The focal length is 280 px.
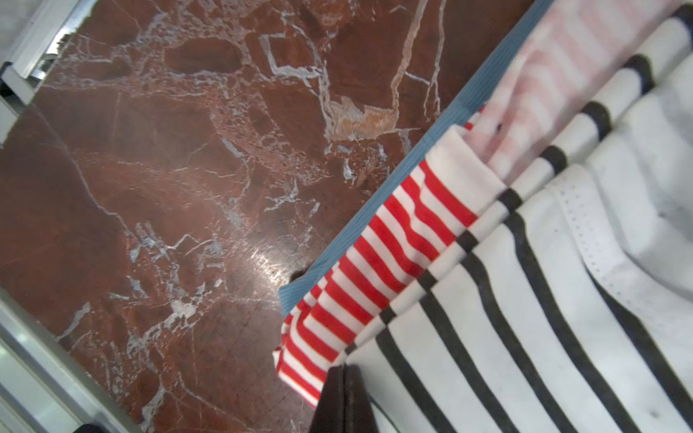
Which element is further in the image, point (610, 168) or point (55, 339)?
point (55, 339)

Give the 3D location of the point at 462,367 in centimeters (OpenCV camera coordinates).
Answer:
(4.1, 5.0, 9.6)

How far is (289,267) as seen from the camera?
5.74 inches

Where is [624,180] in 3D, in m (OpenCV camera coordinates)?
(0.085, -0.010, 0.086)

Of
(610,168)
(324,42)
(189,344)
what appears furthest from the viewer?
(189,344)

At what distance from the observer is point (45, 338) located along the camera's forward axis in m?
0.160

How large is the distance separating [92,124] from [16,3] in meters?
0.096

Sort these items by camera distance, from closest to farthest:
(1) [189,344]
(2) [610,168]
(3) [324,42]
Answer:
(2) [610,168] → (3) [324,42] → (1) [189,344]

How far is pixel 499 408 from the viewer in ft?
0.325

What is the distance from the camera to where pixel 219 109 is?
0.141 m

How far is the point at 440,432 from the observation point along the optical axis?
0.097m

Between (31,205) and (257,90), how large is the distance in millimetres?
144

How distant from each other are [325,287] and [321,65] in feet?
0.322

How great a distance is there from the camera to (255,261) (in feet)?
0.481

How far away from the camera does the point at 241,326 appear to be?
5.94 inches

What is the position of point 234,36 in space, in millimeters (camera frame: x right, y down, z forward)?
(-55, -82, 137)

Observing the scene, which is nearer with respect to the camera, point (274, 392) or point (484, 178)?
point (484, 178)

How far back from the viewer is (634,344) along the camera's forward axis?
0.090 meters

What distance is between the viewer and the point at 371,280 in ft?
0.364

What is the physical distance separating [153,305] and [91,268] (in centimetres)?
4.1

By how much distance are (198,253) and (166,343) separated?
55 millimetres

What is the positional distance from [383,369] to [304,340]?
3.7cm

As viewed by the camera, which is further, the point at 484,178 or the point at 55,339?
the point at 55,339
